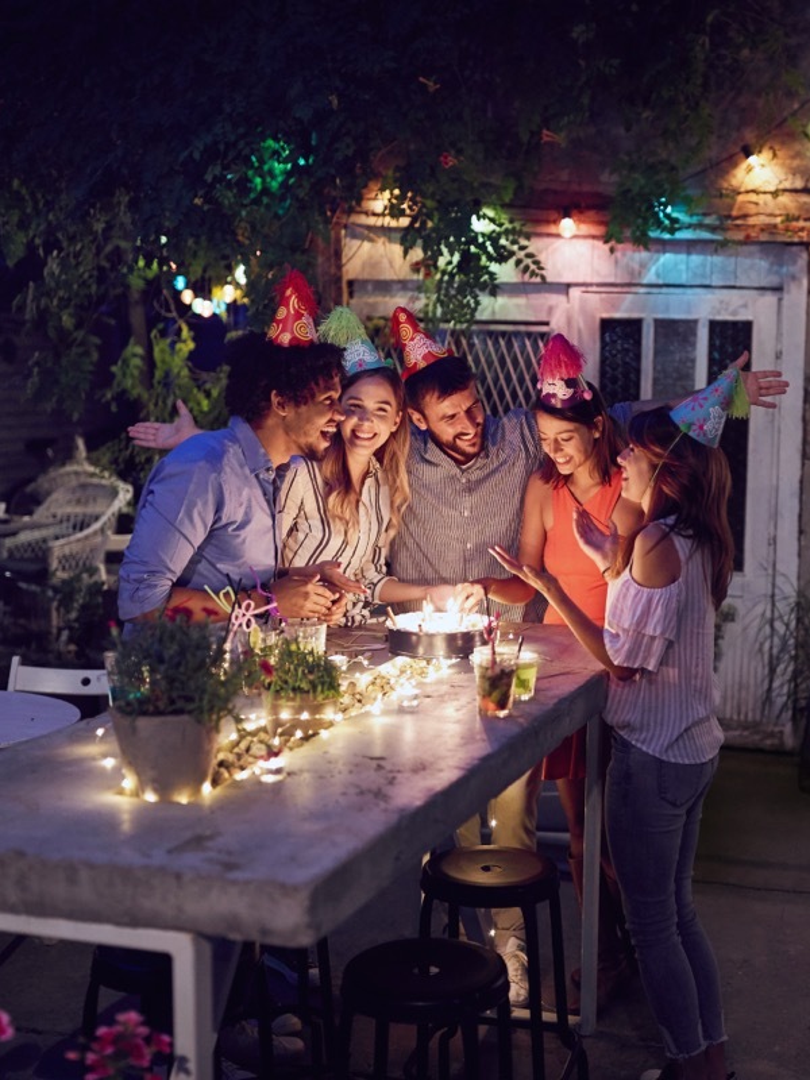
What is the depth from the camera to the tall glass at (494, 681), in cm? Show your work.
Edge pixels: (495, 645), (489, 717)
Real span parallel to the image plane ≈ 17.3 cm
Apparent span = √((495 − 489)² + (717 − 645)²) = 72 px
Focal length ≈ 1490 px
Depth = focal length × real span / apparent span = 1490 × 17.3 / 72 = 358.0 cm
